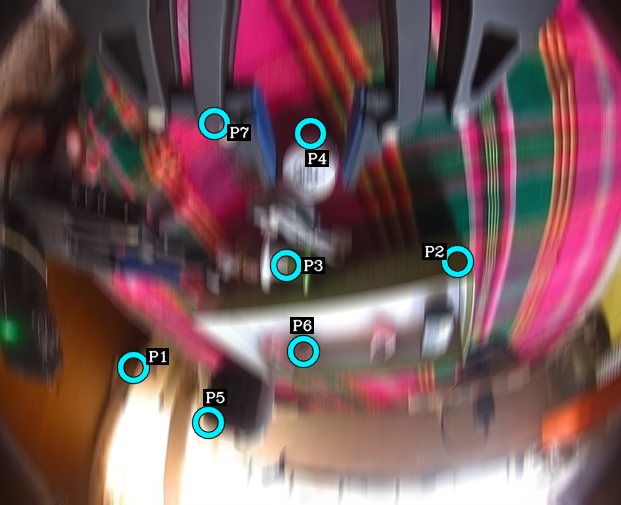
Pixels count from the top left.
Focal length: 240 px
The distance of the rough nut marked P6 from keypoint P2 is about 18.1 cm.
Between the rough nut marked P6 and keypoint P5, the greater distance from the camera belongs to keypoint P5.
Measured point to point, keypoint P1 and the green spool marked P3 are 105.1 cm apart.
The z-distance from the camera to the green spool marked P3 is 15.1 cm.
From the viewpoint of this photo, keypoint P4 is 11.8 cm away.
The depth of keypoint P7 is 6.9 cm.
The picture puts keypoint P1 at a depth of 69.7 cm.
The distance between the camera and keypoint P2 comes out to 12.1 cm.
